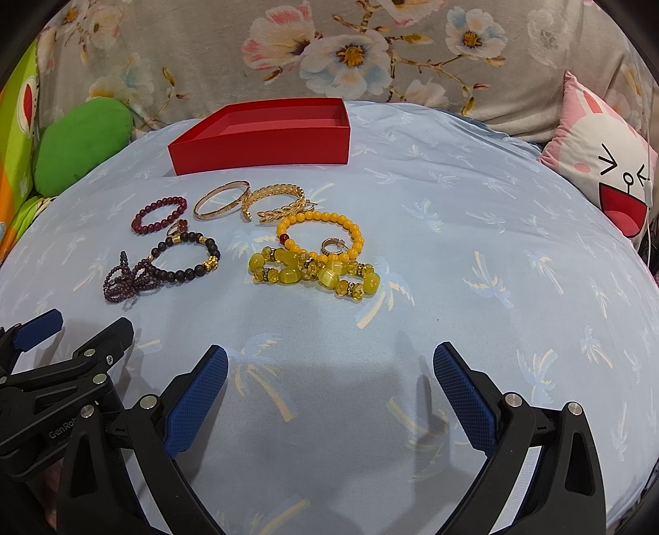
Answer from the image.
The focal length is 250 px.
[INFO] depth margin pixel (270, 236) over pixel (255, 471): 0.108m
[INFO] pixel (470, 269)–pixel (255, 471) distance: 0.190m
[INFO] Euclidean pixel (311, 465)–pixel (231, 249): 0.156m
